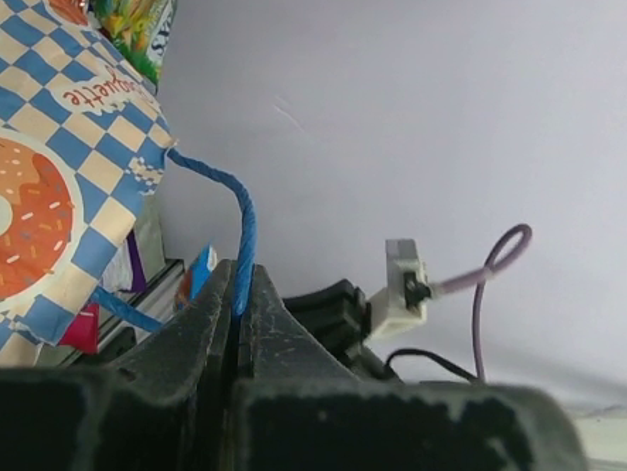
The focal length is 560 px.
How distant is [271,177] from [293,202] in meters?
0.053

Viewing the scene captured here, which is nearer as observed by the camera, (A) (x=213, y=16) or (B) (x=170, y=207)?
(A) (x=213, y=16)

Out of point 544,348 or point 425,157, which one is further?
point 544,348

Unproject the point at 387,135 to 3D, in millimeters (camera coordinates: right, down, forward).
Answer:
(105, -145, 802)

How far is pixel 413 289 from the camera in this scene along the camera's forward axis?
1.338 feet

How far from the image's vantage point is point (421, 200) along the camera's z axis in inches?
32.96

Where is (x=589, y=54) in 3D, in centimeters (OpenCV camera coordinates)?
(35.0, -23.1, 71.8)

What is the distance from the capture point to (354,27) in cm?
74.8

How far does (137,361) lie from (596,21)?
77.9cm

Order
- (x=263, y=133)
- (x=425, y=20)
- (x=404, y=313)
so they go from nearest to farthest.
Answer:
(x=404, y=313)
(x=425, y=20)
(x=263, y=133)

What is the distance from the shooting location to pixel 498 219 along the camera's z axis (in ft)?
2.733

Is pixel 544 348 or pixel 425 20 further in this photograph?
pixel 544 348

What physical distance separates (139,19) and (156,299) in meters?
0.442

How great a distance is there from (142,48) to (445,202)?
479 mm

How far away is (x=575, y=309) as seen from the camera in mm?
876

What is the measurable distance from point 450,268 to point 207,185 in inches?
15.83

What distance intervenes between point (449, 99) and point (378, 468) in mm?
783

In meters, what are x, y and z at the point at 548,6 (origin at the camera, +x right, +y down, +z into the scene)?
(0.294, -0.288, 0.701)

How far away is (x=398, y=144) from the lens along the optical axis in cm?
80.6

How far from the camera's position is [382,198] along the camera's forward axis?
0.844 meters

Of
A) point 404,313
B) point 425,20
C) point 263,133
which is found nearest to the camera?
point 404,313

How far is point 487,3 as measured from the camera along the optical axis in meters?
0.710

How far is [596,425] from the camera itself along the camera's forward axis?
0.943 metres
